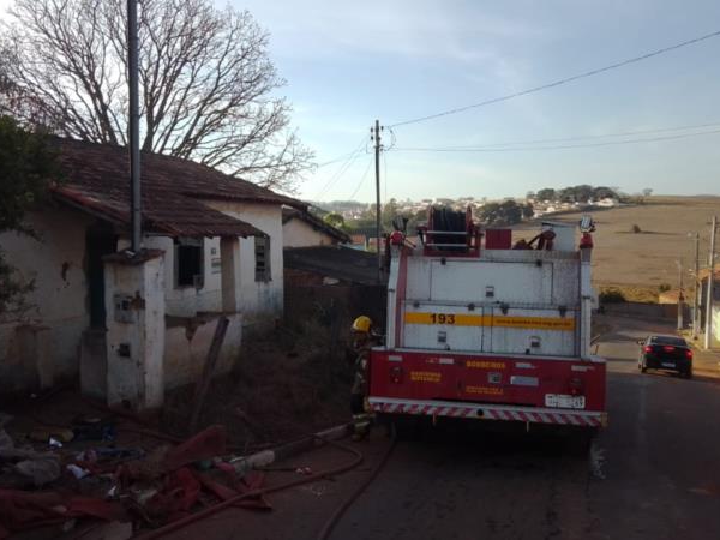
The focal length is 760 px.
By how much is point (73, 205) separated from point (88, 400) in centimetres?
269

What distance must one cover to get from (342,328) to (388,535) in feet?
39.6

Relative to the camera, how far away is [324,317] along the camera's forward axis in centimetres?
2003

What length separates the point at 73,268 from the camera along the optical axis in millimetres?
11979

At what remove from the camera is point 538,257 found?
9.61m

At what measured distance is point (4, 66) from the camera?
27.8 meters

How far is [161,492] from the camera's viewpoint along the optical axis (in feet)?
24.0

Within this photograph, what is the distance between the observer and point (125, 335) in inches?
397

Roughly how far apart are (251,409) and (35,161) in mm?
4612

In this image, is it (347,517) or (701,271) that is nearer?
(347,517)

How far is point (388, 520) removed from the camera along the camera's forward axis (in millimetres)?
7118

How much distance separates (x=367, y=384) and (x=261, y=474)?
1.82 metres

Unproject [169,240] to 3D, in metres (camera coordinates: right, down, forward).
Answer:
(-3.62, -0.56, 14.61)

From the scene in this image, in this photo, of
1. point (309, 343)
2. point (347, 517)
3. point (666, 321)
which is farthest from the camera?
point (666, 321)

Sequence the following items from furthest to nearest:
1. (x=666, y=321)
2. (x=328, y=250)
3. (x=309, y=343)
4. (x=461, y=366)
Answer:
(x=666, y=321), (x=328, y=250), (x=309, y=343), (x=461, y=366)

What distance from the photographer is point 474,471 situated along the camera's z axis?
9163mm

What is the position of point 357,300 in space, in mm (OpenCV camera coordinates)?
(-80, 834, 20800)

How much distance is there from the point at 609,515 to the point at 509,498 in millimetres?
1023

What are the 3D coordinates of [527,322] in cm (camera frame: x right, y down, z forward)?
(207, 64, 940)

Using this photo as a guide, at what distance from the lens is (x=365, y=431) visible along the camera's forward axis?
10.8 m

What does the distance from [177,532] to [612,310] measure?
74190 mm

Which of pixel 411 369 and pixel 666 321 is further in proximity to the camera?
pixel 666 321
